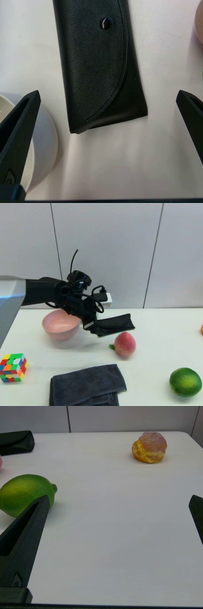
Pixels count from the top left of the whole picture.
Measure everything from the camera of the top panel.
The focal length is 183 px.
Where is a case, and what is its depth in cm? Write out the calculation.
Pixel: (97, 64)
Endpoints: (61, 67), (136, 57)
Size in pixels = √((136 - 61)² + (67 - 57)²) = 76 px
True size ≈ 6.7 cm
Distance from the camera = focal length · true size / size in pixels = 183 · 6.7 / 76 = 16.1 cm
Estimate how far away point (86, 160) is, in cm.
19.7
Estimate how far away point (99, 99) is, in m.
0.151
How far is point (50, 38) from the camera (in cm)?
21.0
